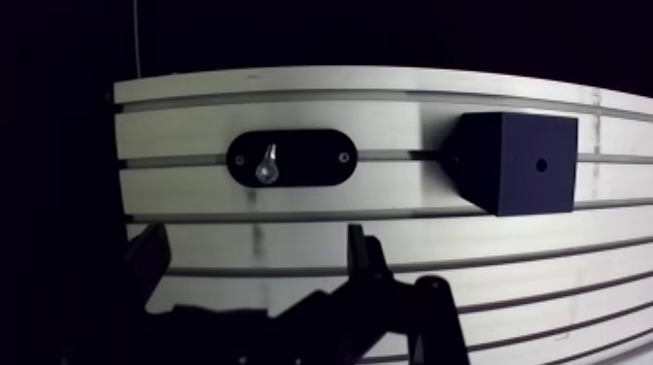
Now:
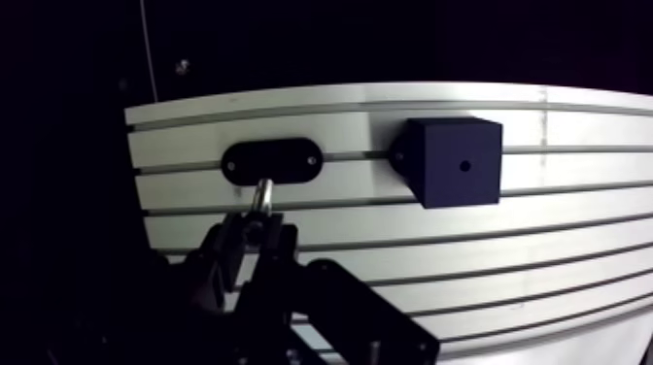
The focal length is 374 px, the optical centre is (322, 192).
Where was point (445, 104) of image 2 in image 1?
[501, 100]
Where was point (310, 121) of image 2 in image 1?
[343, 110]
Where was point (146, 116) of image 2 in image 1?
[139, 94]
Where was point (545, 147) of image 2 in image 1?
[598, 155]
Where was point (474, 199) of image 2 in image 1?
[551, 206]
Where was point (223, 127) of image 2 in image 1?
[237, 111]
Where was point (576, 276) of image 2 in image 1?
[620, 300]
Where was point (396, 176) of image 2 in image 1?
[448, 182]
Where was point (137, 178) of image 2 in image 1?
[122, 172]
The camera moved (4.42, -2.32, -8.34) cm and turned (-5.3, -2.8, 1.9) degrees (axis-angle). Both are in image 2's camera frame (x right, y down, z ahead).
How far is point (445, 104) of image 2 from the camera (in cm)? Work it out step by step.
Same point in image 1: (501, 100)
Lens distortion: too large to triangulate
Depth by eye ≈ 36.7 cm
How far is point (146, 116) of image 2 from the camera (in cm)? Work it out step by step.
Same point in image 1: (139, 94)
Lens distortion: too large to triangulate
Depth by eye ≈ 36.9 cm
